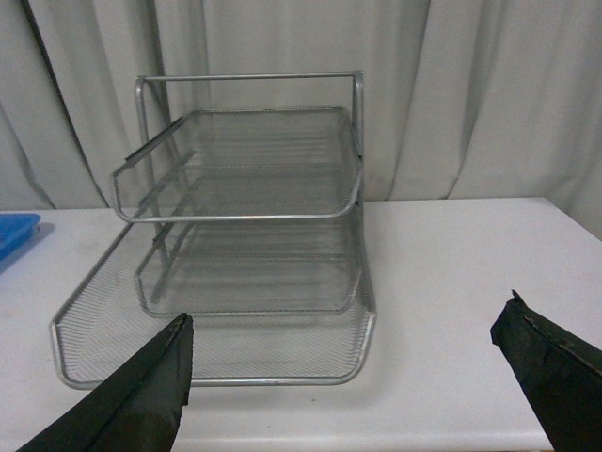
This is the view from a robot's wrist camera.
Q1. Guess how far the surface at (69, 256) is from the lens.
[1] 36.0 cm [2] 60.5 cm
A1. 2

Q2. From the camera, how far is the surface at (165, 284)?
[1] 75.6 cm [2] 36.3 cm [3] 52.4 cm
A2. 3

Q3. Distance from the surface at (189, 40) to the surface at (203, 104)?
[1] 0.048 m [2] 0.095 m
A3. 2

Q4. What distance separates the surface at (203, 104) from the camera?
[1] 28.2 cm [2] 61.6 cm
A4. 2

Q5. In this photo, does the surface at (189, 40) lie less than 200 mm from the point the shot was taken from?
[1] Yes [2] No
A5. 2

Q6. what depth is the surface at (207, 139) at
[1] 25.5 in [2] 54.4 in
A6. 1

